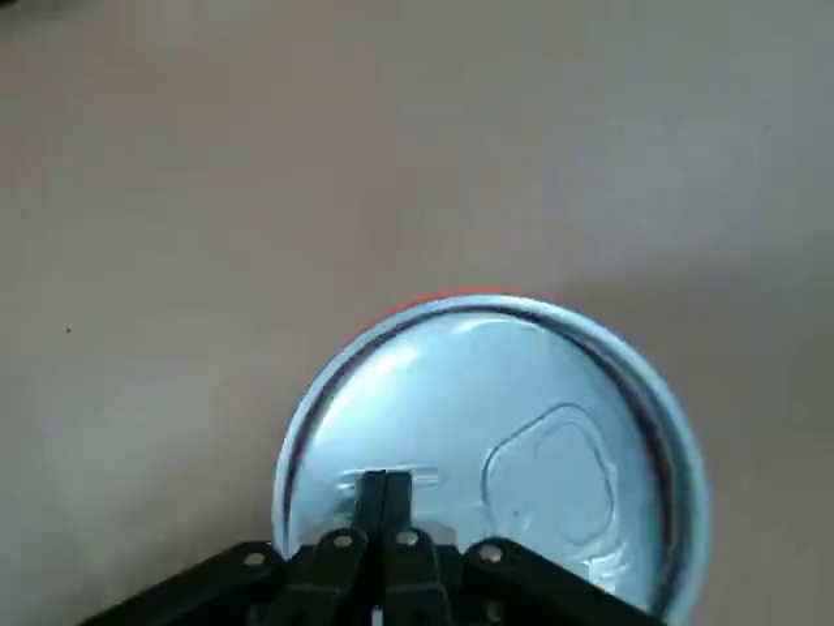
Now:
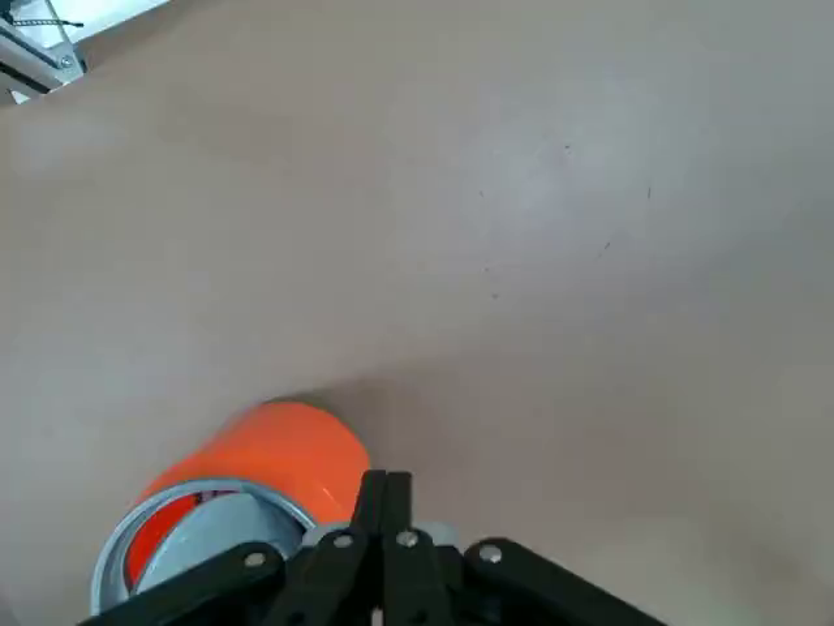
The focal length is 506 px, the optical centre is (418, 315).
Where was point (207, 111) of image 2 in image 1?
out of view
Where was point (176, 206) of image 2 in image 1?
[330, 76]
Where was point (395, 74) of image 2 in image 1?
out of view
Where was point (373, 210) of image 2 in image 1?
[576, 70]
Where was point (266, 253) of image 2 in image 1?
[440, 127]
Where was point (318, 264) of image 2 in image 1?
[507, 138]
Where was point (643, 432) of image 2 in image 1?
out of view
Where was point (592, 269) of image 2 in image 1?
out of view
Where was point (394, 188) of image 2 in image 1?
[602, 42]
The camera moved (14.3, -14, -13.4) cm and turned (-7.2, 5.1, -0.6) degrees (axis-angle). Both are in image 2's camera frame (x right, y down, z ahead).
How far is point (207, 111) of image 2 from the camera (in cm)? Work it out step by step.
Same point in image 1: out of view, so can't triangulate
Depth by eye: about 51.4 cm
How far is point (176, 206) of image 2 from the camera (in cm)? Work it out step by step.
Same point in image 1: (330, 76)
Lens distortion: small
Corrected for the turn = (330, 76) rotated by (7.2, -5.1, 0.6) degrees = (278, -15)
Shift in y = -15 - 206 = -221 px
Pixels from centre = -15 - 315 = -330 px
Depth = (focal length * move down - pixels from centre * move ahead) / shift = (506 * (-14) - (-330) * (-13.4)) / (-221) = (-7084 - 4422) / (-221) = -11506 / (-221) = 52.1 cm
